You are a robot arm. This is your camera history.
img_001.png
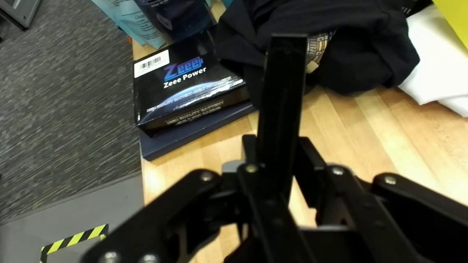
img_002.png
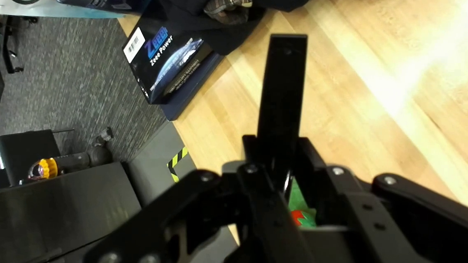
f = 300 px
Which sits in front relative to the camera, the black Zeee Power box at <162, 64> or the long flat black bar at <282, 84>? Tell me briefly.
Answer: It's the long flat black bar.
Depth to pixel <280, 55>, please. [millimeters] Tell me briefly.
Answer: The depth is 149 mm.
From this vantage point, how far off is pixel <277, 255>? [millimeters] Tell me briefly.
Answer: Maybe 73 mm.
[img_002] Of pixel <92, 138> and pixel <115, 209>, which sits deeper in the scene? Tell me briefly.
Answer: Pixel <92, 138> is deeper.
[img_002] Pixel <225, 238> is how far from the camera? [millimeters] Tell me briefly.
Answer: It's roughly 1997 mm from the lens.
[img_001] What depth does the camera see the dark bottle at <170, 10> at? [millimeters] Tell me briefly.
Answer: 439 mm from the camera.
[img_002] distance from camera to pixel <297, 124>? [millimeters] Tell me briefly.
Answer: About 153 mm from the camera.
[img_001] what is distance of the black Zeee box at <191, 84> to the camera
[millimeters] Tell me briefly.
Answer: Roughly 422 mm.
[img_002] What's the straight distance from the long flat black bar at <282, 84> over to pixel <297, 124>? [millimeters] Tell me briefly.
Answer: Best guess: 21 mm.
